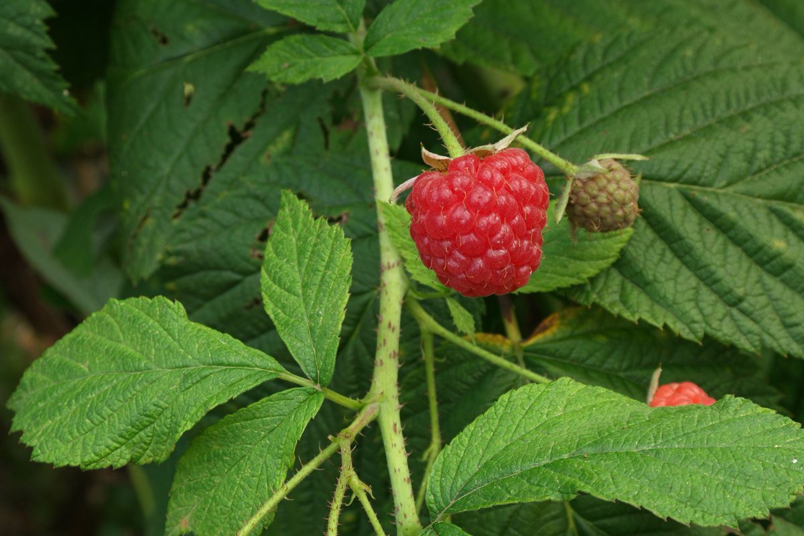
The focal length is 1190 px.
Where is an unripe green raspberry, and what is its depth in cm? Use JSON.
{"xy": [604, 199], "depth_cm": 16.2}
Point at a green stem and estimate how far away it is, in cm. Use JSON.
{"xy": [484, 120], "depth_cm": 16.9}
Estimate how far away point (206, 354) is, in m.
0.158
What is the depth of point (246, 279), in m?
0.195
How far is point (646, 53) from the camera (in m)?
0.193
